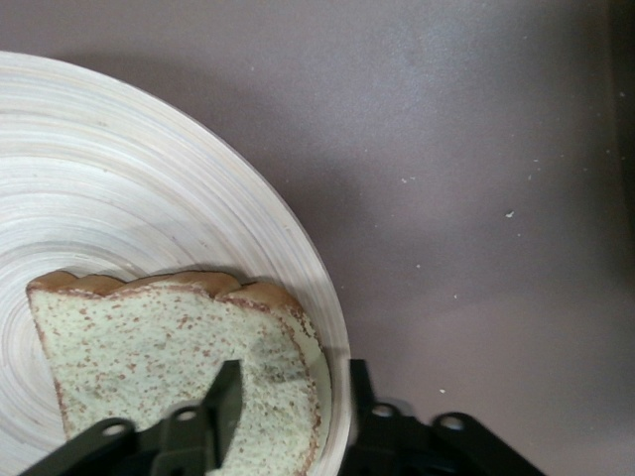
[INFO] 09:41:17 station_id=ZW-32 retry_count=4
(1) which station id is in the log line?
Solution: The station id is ZW-32.
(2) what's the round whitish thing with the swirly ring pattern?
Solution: a plate
(3) Camera-to-bread seen at (149, 346) range? Roughly is fine.
Solution: 7 inches
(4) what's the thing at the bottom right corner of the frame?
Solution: It's a black gripper finger with bolts in it.
(5) Please report the distance between the lens and point (415, 385). Roughly is fine.
Solution: 9 inches
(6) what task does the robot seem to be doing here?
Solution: picking up or placing sliced bread
